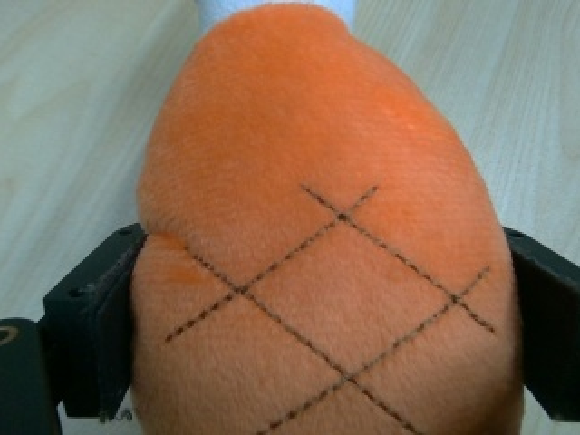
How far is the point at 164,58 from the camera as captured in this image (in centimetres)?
14.1

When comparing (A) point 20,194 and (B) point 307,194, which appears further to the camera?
(A) point 20,194

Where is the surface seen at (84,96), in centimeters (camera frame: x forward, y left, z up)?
(13.3, 7.1, 4.2)

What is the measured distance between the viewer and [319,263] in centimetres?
6.3

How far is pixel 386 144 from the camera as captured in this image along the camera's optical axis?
0.220ft

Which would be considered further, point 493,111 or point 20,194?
point 493,111

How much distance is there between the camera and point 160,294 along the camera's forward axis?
68mm

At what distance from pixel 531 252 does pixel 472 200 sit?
2.0 centimetres

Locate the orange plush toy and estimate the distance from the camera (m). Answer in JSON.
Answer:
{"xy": [321, 254], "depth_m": 0.063}

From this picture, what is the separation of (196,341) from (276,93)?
0.04 meters

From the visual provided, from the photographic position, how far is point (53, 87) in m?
0.13

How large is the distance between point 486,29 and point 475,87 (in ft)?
0.10

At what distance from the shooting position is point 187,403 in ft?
0.21

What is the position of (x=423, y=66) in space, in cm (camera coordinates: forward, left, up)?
(15.2, -5.1, 5.8)

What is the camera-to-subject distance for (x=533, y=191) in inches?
5.58

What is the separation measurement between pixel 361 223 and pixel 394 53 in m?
0.11

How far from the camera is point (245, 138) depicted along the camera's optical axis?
69mm

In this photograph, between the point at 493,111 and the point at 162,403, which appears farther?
the point at 493,111
